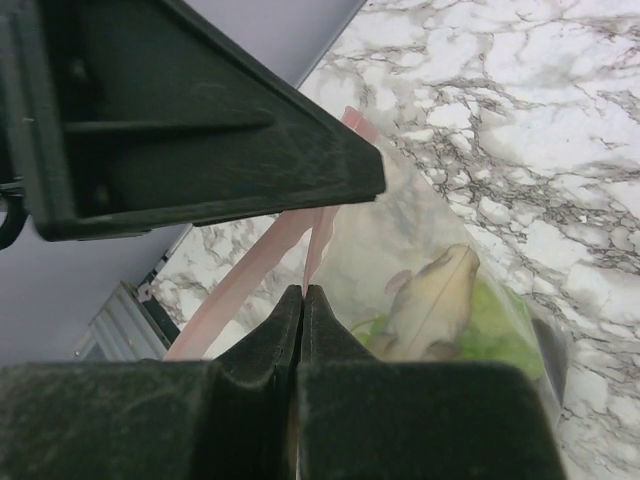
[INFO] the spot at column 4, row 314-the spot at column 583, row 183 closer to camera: The spot at column 583, row 183
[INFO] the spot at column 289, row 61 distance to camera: 26.7 in
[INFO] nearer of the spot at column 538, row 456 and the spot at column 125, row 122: The spot at column 538, row 456
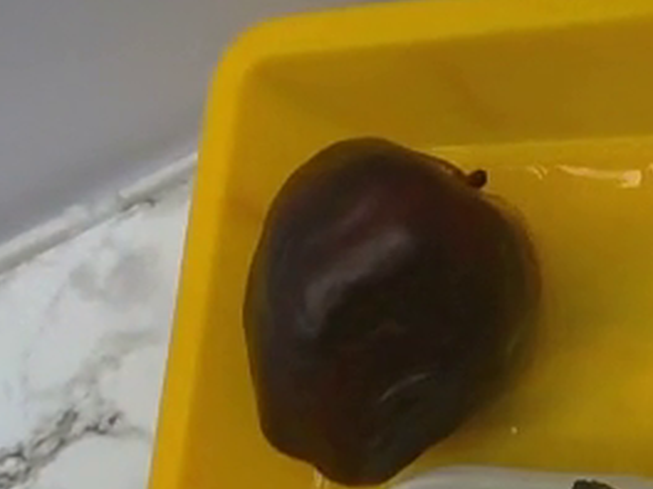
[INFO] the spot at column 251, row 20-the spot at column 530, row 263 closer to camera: The spot at column 530, row 263
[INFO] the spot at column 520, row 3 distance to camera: 9.1 in
